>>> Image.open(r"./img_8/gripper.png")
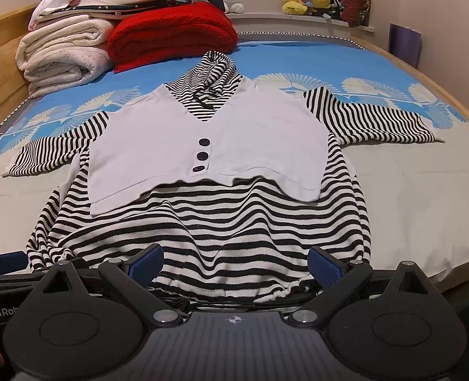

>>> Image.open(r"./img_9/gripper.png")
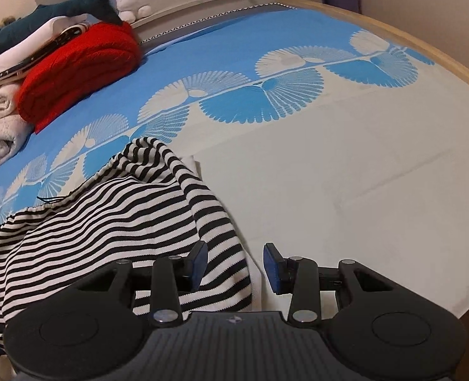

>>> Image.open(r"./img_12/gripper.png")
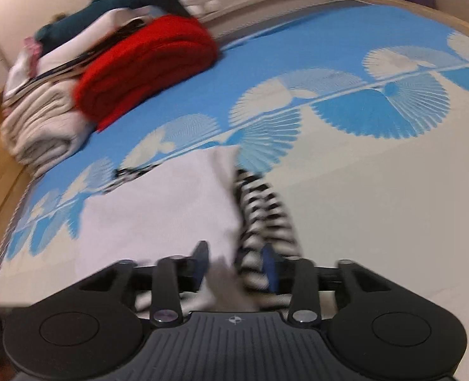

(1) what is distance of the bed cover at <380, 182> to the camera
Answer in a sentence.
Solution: The camera is separated from the bed cover at <380, 182> by 0.237 m.
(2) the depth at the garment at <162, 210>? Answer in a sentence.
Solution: The garment at <162, 210> lies at roughly 0.245 m from the camera.
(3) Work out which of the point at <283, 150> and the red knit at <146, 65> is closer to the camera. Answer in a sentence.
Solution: Between the point at <283, 150> and the red knit at <146, 65>, the lens is nearest to the point at <283, 150>.
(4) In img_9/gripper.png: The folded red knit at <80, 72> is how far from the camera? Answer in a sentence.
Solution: The depth at the folded red knit at <80, 72> is 0.676 m.
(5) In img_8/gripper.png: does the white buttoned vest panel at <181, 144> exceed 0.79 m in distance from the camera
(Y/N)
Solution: N
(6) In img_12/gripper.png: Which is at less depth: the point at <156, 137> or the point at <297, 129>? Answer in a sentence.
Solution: The point at <156, 137> and the point at <297, 129> differ in depth, and the closer of them is the point at <297, 129>.
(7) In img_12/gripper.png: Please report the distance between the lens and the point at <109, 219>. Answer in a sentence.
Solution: Relative to the camera, the point at <109, 219> sits at a depth of 0.266 m.
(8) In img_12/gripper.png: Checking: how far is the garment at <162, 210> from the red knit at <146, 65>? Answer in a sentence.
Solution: The direct distance between the garment at <162, 210> and the red knit at <146, 65> works out to 0.677 m.
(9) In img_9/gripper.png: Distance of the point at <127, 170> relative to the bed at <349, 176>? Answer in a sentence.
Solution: The Euclidean distance from the bed at <349, 176> to the point at <127, 170> measures 0.325 m.
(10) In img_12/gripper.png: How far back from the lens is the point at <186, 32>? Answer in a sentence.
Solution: The point at <186, 32> has a depth from the camera of 0.662 m.
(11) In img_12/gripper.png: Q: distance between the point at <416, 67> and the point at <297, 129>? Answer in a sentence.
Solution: Between the point at <416, 67> and the point at <297, 129>, the distance is 0.331 m.
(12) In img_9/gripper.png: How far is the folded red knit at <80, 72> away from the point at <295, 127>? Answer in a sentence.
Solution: The Euclidean distance from the folded red knit at <80, 72> to the point at <295, 127> measures 0.828 m.
